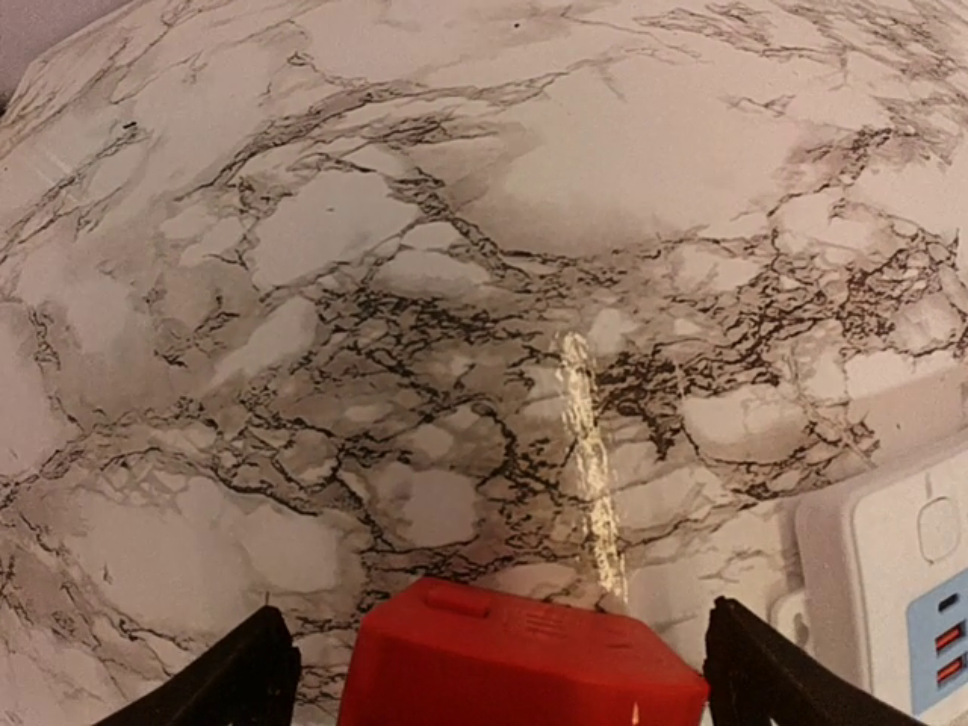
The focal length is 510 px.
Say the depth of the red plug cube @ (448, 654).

7 centimetres.

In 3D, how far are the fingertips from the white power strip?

9 centimetres.

